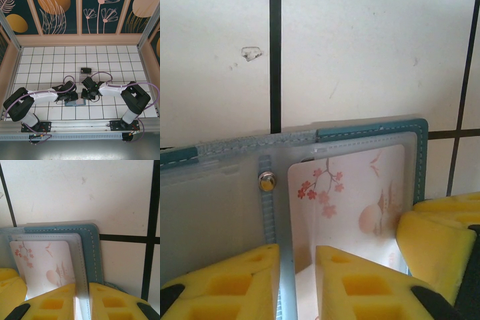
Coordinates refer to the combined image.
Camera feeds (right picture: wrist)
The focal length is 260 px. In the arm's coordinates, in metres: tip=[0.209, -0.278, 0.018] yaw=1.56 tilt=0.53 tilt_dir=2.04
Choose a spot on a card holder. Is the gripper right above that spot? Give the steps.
Card holder: at (369, 129)
Where the gripper would land: (288, 246)
Offset right in the image ~ 0.037 m
Offset up in the image ~ 0.042 m
Image right, in the arm's axes = (cos(yaw), sin(yaw)) = (cos(1.56), sin(1.56)) = (0.011, 1.000)
Image up, in the arm's axes = (-sin(yaw), cos(yaw)) = (-1.000, 0.011)
Move = offset right * image right + offset up * image up = 0.037 * (0.011, 1.000) + 0.042 * (-1.000, 0.011) = (-0.042, 0.037) m
Goal = tip + move = (0.209, -0.278) + (-0.042, 0.037) = (0.167, -0.241) m
Length of the move = sqrt((-0.042)**2 + 0.037**2) = 0.056 m
Lined up (within 0.02 m)? 0.056 >= 0.02, so no
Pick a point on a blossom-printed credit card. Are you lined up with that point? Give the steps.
Blossom-printed credit card: at (348, 200)
Where the gripper would land: (288, 246)
Offset right in the image ~ 0.028 m
Offset up in the image ~ 0.013 m
Image right, in the arm's axes = (cos(yaw), sin(yaw)) = (cos(1.56), sin(1.56)) = (0.011, 1.000)
Image up, in the arm's axes = (-sin(yaw), cos(yaw)) = (-1.000, 0.011)
Move = offset right * image right + offset up * image up = 0.028 * (0.011, 1.000) + 0.013 * (-1.000, 0.011) = (-0.013, 0.028) m
Goal = tip + move = (0.209, -0.278) + (-0.013, 0.028) = (0.196, -0.250) m
Length of the move = sqrt((-0.013)**2 + 0.028**2) = 0.031 m
Lined up (within 0.02 m)? 0.031 >= 0.02, so no
